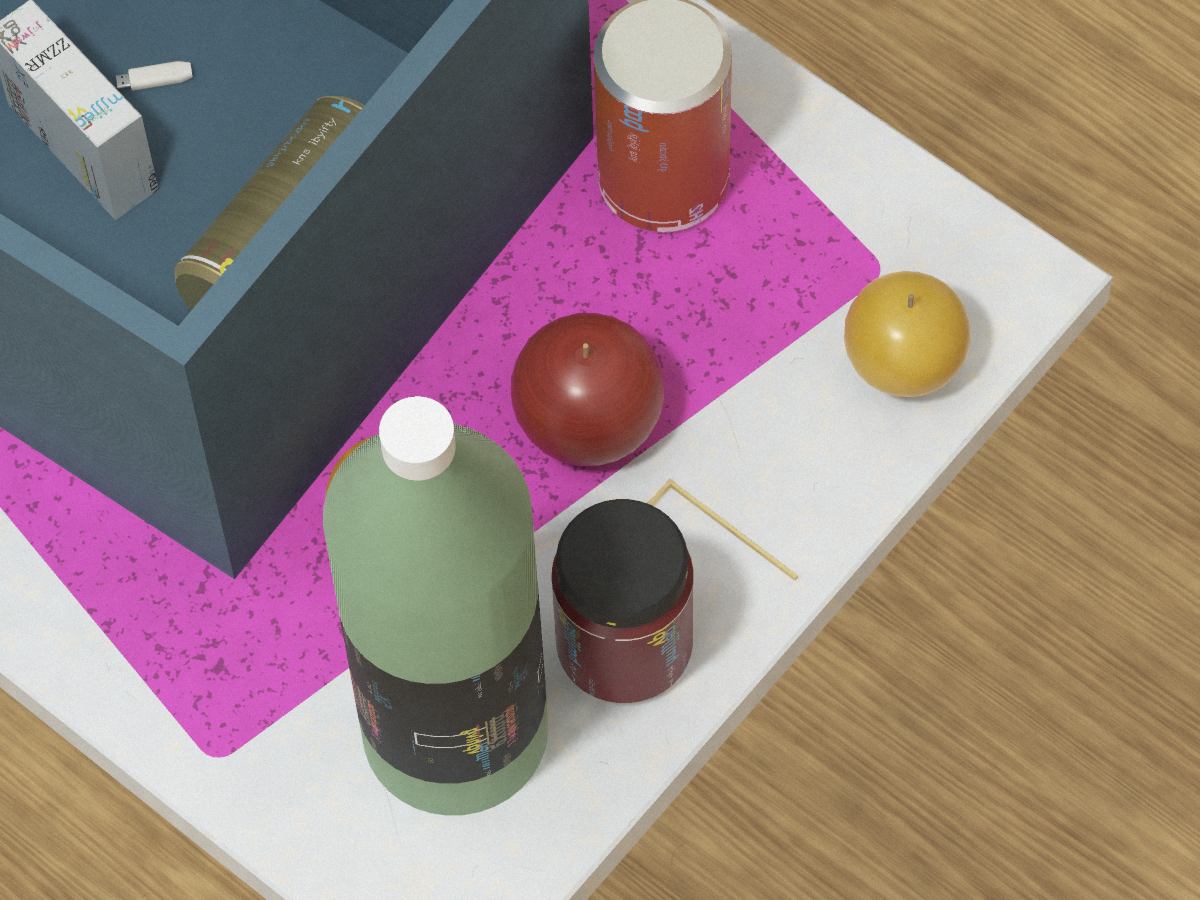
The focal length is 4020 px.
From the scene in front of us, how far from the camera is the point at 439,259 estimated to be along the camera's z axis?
1.941m

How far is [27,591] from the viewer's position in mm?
1933

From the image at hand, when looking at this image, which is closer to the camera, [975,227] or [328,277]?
[328,277]

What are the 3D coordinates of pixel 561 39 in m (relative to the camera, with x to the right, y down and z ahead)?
(-0.018, -0.196, 1.924)

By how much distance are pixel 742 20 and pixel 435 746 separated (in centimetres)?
136.8

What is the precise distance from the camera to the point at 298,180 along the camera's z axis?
6.405 feet

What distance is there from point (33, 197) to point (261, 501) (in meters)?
0.230

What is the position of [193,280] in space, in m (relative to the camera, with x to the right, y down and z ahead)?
(-0.197, -0.082, 1.945)

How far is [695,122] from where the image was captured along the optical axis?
6.310 ft

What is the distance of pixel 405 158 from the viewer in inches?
72.09

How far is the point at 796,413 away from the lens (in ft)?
6.458

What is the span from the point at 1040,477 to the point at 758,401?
3.139 feet

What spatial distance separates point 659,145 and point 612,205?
0.082m

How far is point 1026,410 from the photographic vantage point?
9.586 feet

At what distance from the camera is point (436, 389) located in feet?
6.488

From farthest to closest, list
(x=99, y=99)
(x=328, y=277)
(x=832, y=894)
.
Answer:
(x=832, y=894), (x=99, y=99), (x=328, y=277)
